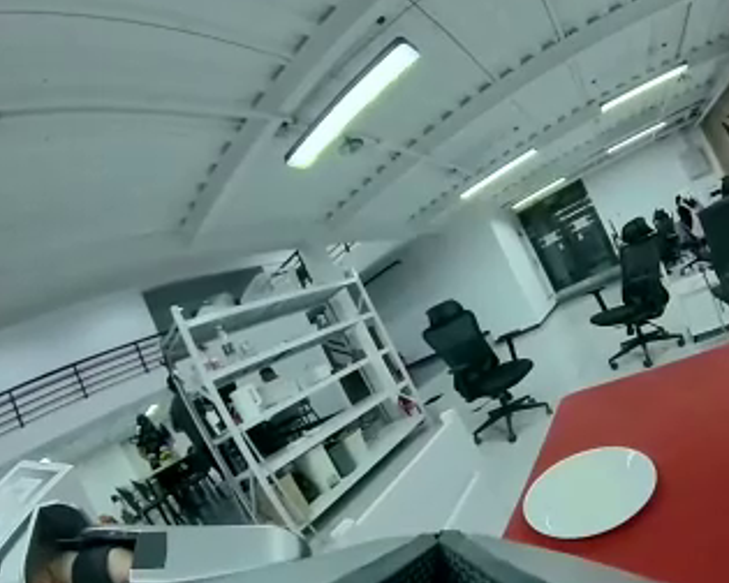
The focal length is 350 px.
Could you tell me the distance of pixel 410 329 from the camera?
8.722ft

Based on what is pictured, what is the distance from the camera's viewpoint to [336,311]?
2089 mm

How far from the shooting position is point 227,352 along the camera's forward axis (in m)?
1.39

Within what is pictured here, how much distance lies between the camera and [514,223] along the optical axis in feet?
8.29

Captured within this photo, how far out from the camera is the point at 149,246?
169.2 cm

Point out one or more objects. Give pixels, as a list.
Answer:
- plate (593,491)

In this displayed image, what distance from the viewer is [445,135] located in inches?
70.78

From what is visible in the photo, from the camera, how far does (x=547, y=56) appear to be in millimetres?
1391
